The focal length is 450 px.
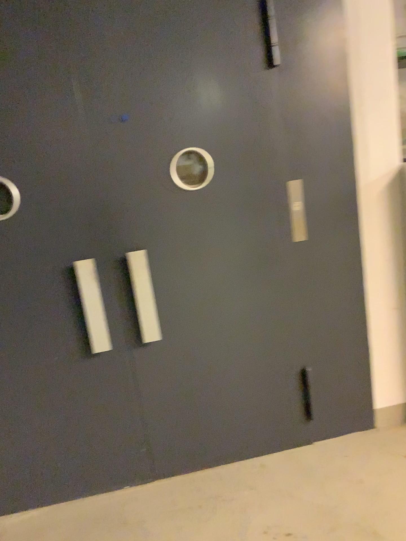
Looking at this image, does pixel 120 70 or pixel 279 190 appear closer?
pixel 120 70

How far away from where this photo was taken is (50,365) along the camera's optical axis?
2156 millimetres

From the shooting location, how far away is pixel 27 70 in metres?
1.91

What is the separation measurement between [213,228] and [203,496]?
1.29 m

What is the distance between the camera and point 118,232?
2088 millimetres

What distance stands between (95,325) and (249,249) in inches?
32.5

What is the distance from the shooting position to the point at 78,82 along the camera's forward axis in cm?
194

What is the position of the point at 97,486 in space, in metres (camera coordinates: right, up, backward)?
(-0.54, -1.14, -2.31)

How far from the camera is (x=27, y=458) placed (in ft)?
7.32

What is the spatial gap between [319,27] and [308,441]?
6.82ft

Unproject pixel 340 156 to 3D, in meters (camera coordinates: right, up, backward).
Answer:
(0.67, 0.52, -2.18)

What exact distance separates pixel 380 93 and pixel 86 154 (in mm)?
1409

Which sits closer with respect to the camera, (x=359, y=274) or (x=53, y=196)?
(x=53, y=196)

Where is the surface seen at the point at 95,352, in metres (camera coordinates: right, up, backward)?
(-0.52, -0.43, -2.17)

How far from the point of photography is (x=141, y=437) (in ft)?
7.54

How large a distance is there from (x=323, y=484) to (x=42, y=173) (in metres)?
1.94

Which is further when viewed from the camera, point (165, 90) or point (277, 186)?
point (277, 186)

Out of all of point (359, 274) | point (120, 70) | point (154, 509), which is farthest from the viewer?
point (359, 274)

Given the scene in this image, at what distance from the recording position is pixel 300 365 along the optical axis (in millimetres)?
2355

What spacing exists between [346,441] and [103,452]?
128 cm

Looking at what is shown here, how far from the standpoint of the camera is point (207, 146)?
81.7 inches

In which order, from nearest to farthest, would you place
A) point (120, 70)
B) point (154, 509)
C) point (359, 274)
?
point (120, 70) → point (154, 509) → point (359, 274)

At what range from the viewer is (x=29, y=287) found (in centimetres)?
207
